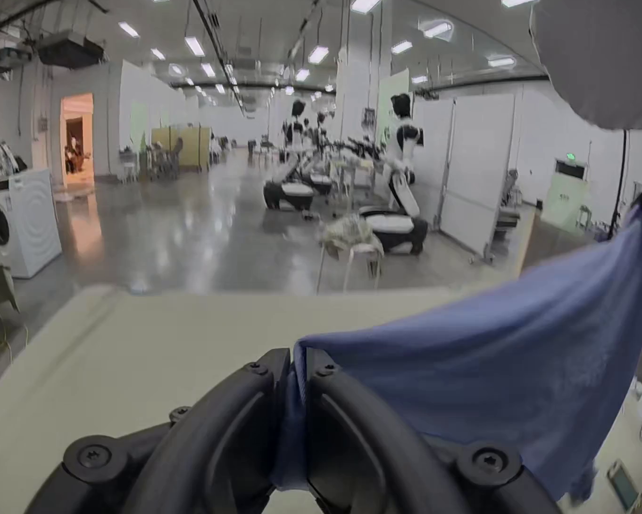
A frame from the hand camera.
Prompt: depth from camera for the point at column 404, row 237
Answer in a sentence.
Response: The image puts the point at column 404, row 237 at a depth of 2.52m.

Prompt: depth from camera for the point at column 296, row 197
Answer in a sentence.
Response: The image puts the point at column 296, row 197 at a depth of 3.65m.

Prompt: depth from camera for the point at column 439, row 136
Answer in a sentence.
Response: The image puts the point at column 439, row 136 at a depth of 3.23m.

Prompt: depth from camera for the point at column 213, row 11
Answer in a sentence.
Response: The image puts the point at column 213, row 11 at a depth of 5.10m.

Prompt: depth from camera for the point at column 414, row 278
Answer in a sentence.
Response: The image puts the point at column 414, row 278 at a depth of 2.20m.

Prompt: depth from camera for the point at column 488, row 231
Answer in a sentence.
Response: The image puts the point at column 488, row 231 at a depth of 2.56m.

Prompt: Between the point at column 439, row 136 and the point at column 404, row 237, how far is it? Answer in a sentence.
Response: From the point at column 404, row 237 to the point at column 439, row 136 it is 1.82m.

